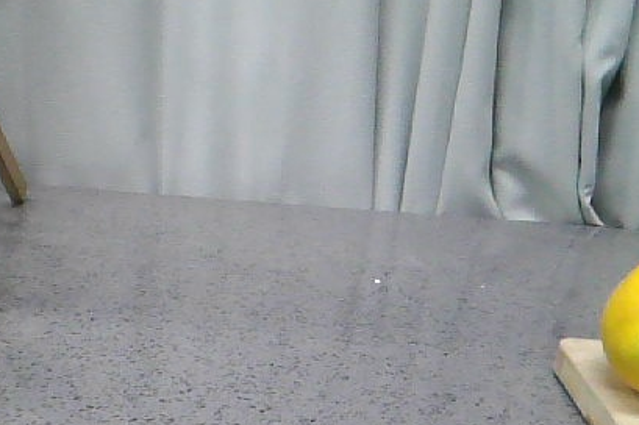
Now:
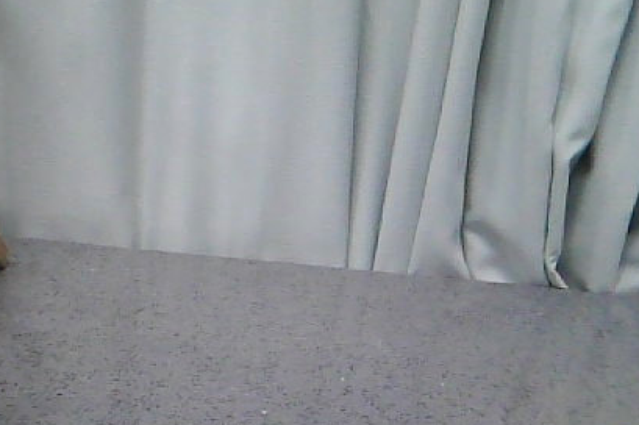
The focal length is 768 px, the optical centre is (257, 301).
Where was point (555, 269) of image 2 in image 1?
[590, 204]
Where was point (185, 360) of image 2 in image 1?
[211, 266]
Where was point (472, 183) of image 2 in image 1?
[500, 117]
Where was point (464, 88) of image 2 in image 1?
[489, 9]
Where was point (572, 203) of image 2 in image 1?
[604, 134]
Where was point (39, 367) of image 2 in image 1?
[60, 268]
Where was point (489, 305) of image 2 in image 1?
[524, 235]
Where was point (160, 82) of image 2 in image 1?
[180, 16]
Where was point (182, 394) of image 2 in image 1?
[209, 289]
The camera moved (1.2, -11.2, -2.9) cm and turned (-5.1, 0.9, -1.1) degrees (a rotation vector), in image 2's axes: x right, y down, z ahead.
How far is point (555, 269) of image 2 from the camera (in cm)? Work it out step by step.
In image 1: (590, 204)
Lens distortion: small
Corrected for the turn = (590, 204) rotated by (5.1, -0.9, 1.1) degrees = (583, 141)
Parallax in y = 141 − 269 = -128 px
Pixels from centre = 141 − 301 = -160 px
Depth = (focal length × move down − pixels from centre × move ahead) / parallax = (768 × (-11.2) − (-160) × (-2.9)) / (-128) = (-8601.6 − 464) / (-128) = -9065.6 / (-128) = 70.8 cm
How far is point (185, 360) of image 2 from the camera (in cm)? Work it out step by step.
In image 1: (211, 266)
Lens distortion: small
Corrected for the turn = (211, 266) rotated by (5.1, -0.9, 1.1) degrees = (200, 196)
Parallax in y = 196 − 360 = -164 px
Pixels from centre = 196 − 301 = -105 px
Depth = (focal length × move down − pixels from centre × move ahead) / parallax = (768 × (-11.2) − (-105) × (-2.9)) / (-164) = (-8601.6 − 304.5) / (-164) = -8906.1 / (-164) = 54.3 cm
